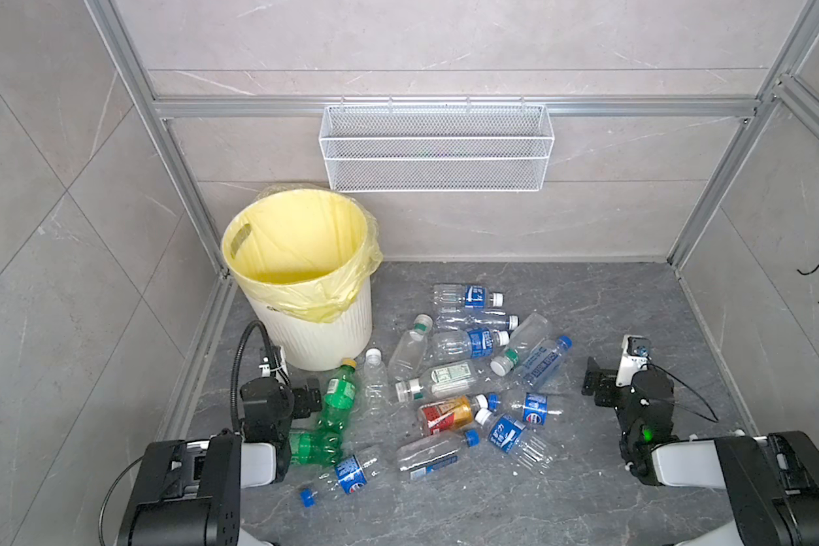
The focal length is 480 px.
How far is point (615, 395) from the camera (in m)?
0.84
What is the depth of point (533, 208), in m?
1.15
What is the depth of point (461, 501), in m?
0.85
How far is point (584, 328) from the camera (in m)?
1.10
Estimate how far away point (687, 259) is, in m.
1.24
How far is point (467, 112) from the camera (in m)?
0.94
